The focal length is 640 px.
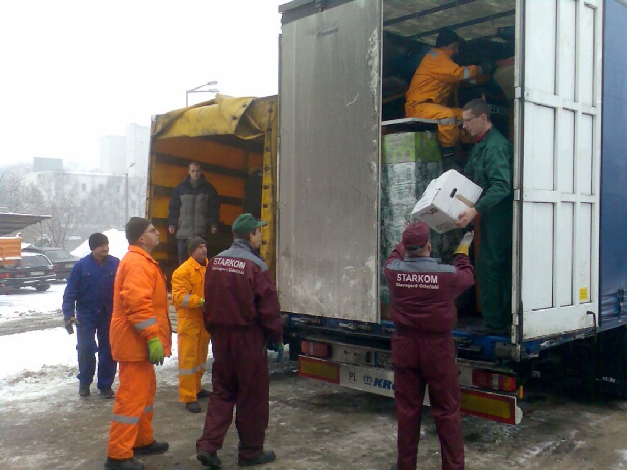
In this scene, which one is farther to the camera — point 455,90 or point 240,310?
point 455,90

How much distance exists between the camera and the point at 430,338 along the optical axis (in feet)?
13.4

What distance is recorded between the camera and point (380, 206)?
5207mm

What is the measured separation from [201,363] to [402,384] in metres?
2.73

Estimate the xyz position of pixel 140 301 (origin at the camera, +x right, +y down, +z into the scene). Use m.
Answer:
(-1.21, 0.47, 4.48)

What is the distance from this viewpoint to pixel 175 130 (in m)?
7.30

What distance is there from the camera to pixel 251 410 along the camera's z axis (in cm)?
455

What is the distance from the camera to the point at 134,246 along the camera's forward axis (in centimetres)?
479

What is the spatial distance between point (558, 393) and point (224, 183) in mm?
5123

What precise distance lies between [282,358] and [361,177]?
3.99 meters

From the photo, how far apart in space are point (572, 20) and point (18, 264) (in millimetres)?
17466

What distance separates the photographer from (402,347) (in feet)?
13.8

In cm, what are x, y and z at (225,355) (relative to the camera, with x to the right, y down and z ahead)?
(-63, 86, 457)

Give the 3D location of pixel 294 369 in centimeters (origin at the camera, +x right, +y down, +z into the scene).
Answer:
(-23, 166, 790)

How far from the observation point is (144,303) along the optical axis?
14.8 ft

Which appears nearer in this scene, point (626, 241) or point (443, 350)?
point (443, 350)

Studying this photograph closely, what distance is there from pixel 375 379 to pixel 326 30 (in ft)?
9.58

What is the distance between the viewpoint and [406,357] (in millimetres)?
4172

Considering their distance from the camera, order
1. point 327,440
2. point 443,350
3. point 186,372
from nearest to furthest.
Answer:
1. point 443,350
2. point 327,440
3. point 186,372

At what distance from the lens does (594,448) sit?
4930mm

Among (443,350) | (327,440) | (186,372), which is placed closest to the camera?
(443,350)

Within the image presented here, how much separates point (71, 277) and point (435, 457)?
4117 mm

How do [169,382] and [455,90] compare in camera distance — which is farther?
[169,382]
